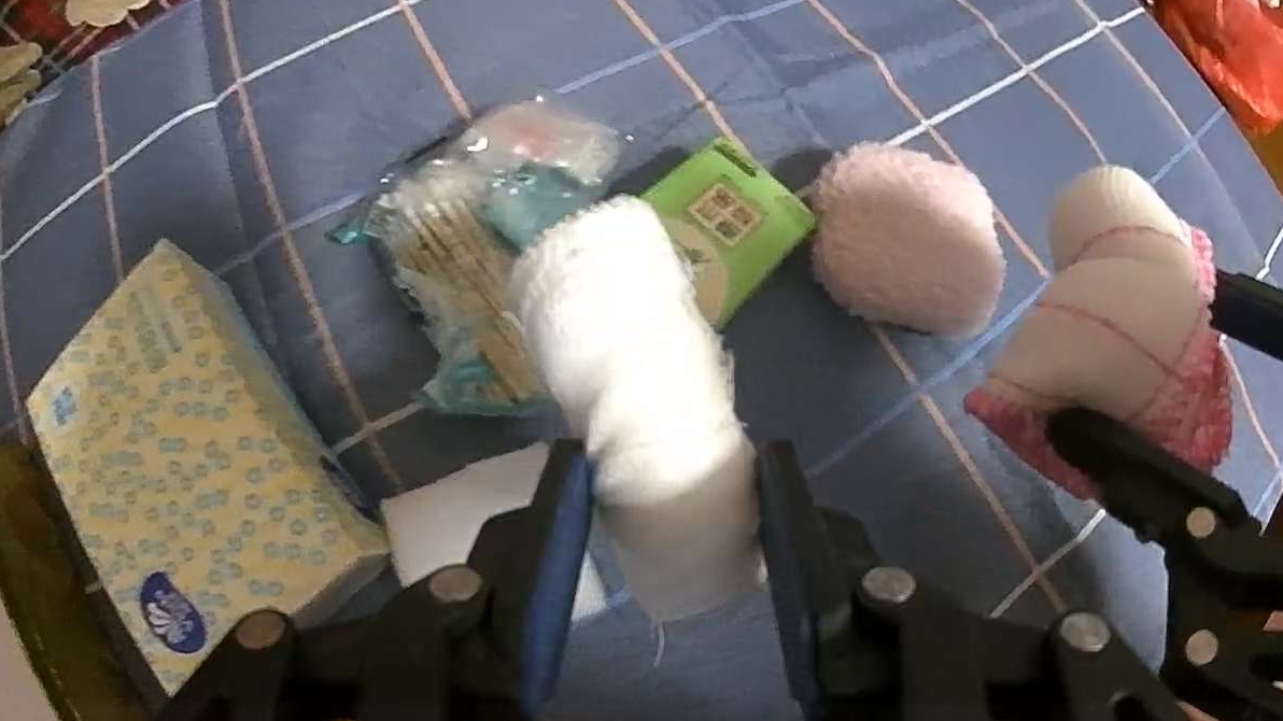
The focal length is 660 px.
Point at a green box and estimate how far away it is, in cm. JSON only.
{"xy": [731, 216], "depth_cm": 22.3}
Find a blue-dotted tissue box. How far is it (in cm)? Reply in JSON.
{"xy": [198, 483], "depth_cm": 15.1}
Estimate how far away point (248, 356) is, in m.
0.187
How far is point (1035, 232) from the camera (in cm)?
27.4
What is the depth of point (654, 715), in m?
0.192
